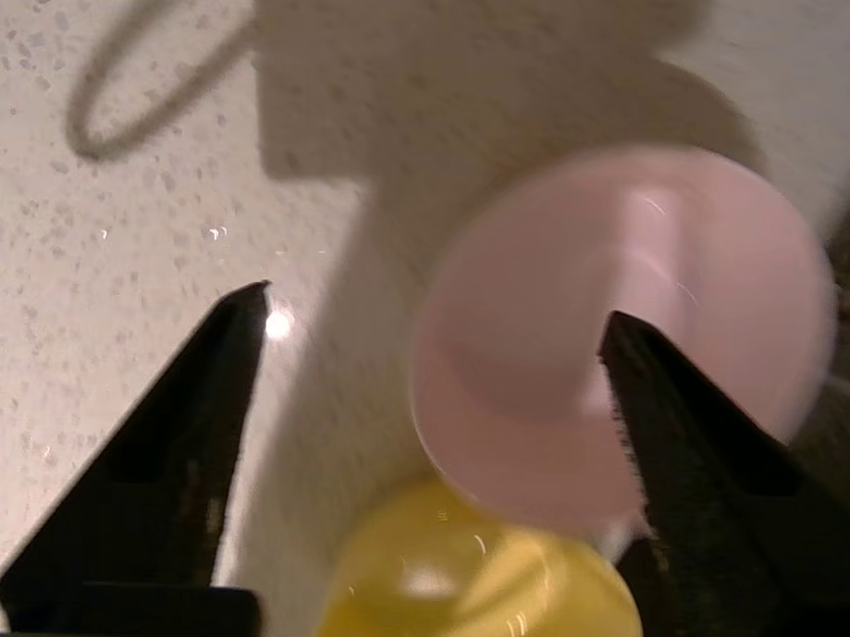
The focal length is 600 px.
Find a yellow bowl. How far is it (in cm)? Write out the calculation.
Pixel: (471, 582)
Edges: (339, 559), (614, 568)
Apparent size = sqrt((614 - 339)^2 + (568 - 559)^2) = 275 px
Actual size ≈ 11.6 cm
Depth = focal length * actual size / apparent size = 600 * 11.6 / 275 = 25.3 cm
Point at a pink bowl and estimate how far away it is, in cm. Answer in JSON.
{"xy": [618, 276], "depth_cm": 21.6}
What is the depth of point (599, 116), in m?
0.195
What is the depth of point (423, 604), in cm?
25.2
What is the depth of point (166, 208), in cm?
19.3
